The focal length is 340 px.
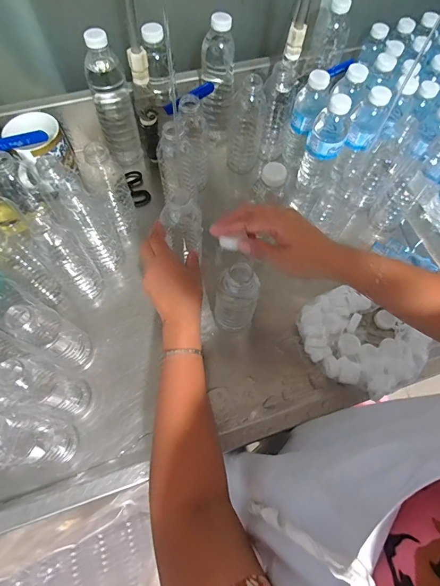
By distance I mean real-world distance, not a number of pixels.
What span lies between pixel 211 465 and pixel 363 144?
0.531 m

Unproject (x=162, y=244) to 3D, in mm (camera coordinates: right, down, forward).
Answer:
(-75, -64, 447)

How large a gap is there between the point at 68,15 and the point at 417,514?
0.794 m

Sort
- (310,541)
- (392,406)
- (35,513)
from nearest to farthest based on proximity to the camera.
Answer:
(310,541) → (392,406) → (35,513)

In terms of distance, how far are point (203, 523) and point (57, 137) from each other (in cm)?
59.7

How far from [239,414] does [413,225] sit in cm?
46.1

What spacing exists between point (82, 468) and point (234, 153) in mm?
581

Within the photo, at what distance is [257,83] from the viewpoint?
1.722 feet

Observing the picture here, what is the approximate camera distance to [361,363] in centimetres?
48.9

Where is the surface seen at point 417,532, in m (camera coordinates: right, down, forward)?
(0.111, 0.135, 0.193)

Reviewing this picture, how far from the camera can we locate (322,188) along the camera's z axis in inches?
25.22

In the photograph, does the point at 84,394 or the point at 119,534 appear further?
the point at 119,534

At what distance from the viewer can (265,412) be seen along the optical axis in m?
0.491

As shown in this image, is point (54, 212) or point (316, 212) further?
point (316, 212)

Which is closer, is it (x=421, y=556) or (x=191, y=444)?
(x=421, y=556)

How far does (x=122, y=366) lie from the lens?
517 millimetres

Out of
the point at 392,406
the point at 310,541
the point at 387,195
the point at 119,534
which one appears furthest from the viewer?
the point at 119,534

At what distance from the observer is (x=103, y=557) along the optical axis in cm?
70.2

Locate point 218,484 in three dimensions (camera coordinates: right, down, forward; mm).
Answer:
(-2, 190, 338)

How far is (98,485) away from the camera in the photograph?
451mm

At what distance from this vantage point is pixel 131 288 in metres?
0.588

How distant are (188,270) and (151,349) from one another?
0.498 feet

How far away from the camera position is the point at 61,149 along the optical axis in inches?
22.77
